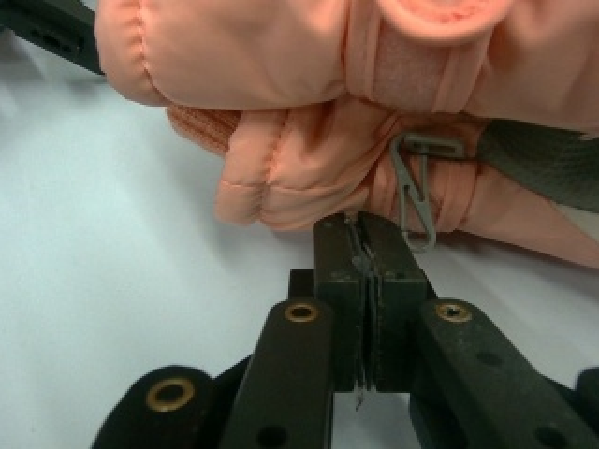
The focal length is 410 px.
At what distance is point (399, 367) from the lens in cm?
7.7

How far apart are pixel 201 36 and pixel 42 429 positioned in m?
0.110

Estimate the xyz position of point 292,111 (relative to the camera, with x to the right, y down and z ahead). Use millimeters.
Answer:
(-1, -29, 103)

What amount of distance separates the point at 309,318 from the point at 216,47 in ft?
0.192

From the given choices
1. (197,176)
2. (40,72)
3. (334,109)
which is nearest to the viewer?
(334,109)

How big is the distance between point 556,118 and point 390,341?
6.0 centimetres

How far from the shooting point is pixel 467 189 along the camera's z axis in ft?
0.369

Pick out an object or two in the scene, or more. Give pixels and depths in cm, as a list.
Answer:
- grey plastic clip [418,188]: 11.3 cm
- grey strap [596,176]: 9.7 cm

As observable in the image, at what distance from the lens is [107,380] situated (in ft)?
0.381

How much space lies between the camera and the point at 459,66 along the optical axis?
0.257 ft

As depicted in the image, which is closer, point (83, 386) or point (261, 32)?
point (261, 32)

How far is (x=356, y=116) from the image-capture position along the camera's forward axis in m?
0.101

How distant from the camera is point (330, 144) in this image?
0.104 meters

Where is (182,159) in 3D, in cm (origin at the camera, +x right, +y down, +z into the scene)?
(-4.2, -2.3, 15.0)

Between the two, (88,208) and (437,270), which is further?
(88,208)

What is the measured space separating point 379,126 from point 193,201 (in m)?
0.069

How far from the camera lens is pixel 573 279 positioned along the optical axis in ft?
0.378

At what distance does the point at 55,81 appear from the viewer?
18.2 centimetres
